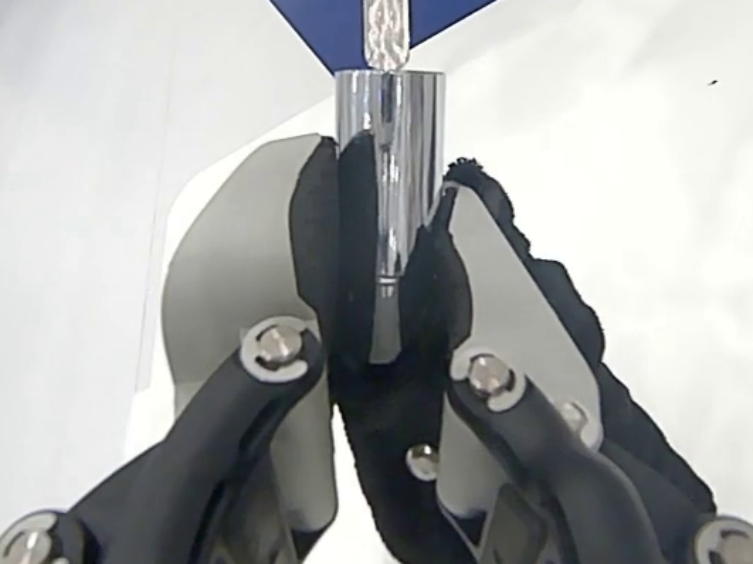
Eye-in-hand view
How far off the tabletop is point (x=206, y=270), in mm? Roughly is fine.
302 mm.

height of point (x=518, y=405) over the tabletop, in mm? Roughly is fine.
280 mm.

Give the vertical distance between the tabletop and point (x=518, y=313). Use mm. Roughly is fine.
272 mm.

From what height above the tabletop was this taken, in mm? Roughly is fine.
360 mm.

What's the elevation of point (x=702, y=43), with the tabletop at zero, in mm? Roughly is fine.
0 mm.

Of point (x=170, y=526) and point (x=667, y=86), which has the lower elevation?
Point (x=667, y=86).

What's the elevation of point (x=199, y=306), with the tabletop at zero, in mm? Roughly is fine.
302 mm.

